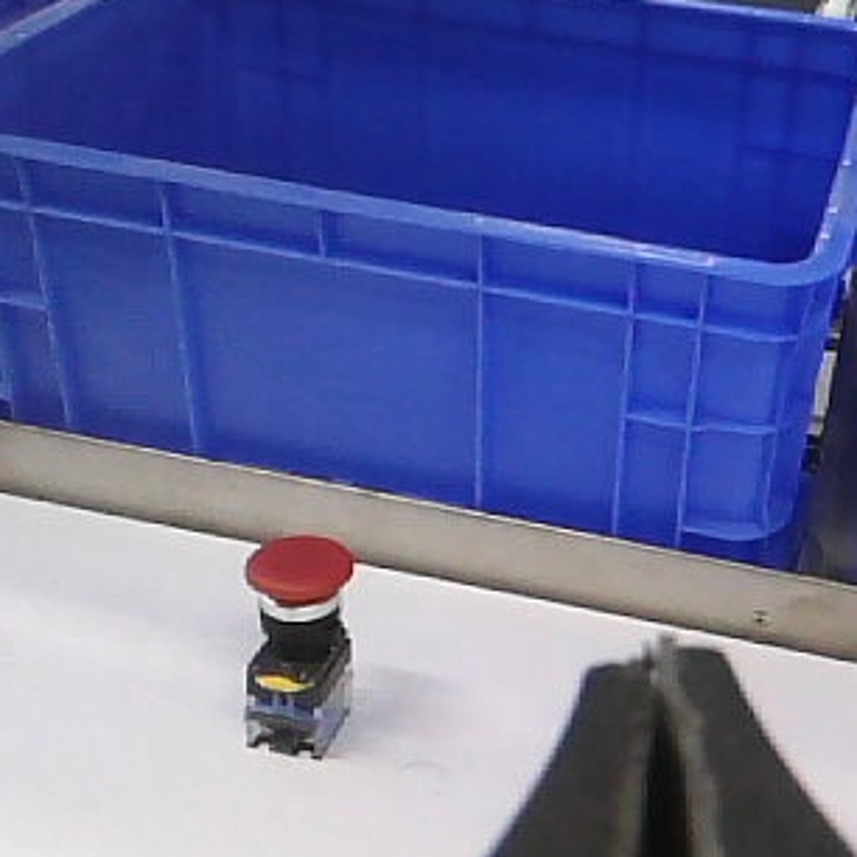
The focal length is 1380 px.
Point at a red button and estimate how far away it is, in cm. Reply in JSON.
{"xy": [295, 569], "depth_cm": 49.5}
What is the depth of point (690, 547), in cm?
61.3
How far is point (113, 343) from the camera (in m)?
0.626
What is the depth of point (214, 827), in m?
0.480
